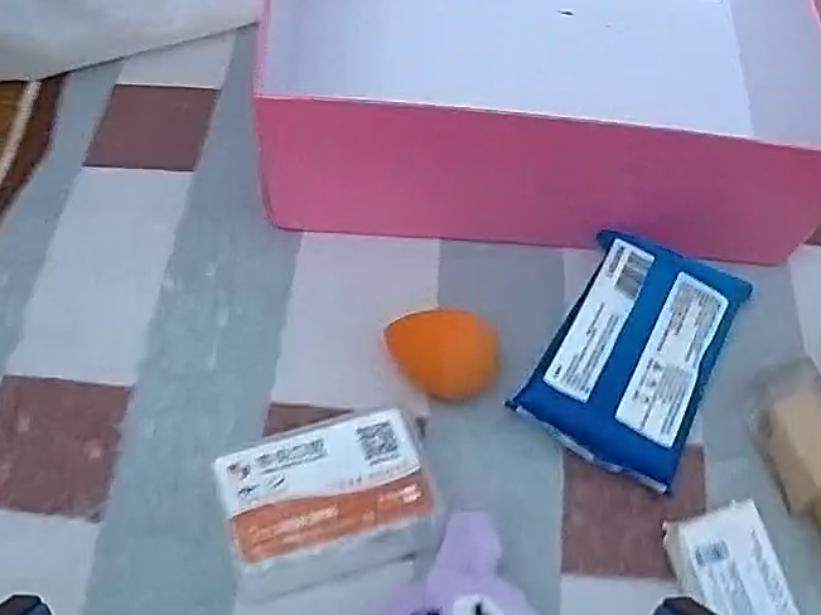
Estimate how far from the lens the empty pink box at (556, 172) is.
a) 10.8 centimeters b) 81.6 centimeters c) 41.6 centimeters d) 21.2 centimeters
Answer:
c) 41.6 centimeters
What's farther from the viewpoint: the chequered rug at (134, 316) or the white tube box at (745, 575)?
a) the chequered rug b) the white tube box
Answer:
a) the chequered rug
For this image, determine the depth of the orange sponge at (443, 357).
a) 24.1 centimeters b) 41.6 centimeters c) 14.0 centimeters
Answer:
b) 41.6 centimeters
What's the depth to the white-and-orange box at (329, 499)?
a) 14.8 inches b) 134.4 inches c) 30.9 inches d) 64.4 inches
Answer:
a) 14.8 inches
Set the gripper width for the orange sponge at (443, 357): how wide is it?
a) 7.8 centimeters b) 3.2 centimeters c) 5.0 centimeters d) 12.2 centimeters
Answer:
c) 5.0 centimeters
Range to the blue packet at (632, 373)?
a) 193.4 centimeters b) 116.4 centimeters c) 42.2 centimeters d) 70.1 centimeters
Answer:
c) 42.2 centimeters
